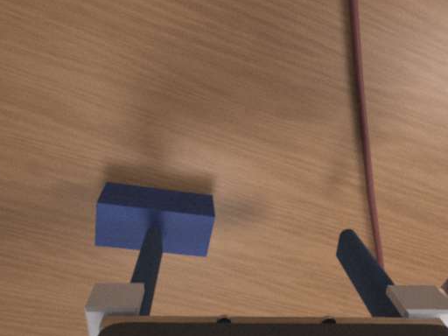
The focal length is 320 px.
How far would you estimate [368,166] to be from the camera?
190 millimetres

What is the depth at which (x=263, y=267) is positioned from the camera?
0.722 ft

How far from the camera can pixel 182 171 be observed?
18.4 centimetres

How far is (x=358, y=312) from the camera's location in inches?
9.73

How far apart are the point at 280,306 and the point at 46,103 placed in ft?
0.663

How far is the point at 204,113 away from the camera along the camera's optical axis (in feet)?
0.560

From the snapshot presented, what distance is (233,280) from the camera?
0.223 m

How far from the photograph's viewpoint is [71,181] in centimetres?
18.0

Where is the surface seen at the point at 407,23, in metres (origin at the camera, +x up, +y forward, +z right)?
(0.070, 0.162, 0.089)

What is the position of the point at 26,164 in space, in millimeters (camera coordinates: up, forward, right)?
(2, 173, -108)

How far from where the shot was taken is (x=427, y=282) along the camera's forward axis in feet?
0.788

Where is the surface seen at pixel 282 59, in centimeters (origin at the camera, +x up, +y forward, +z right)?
(5.4, 16.3, 2.9)

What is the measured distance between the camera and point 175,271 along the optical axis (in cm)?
21.5
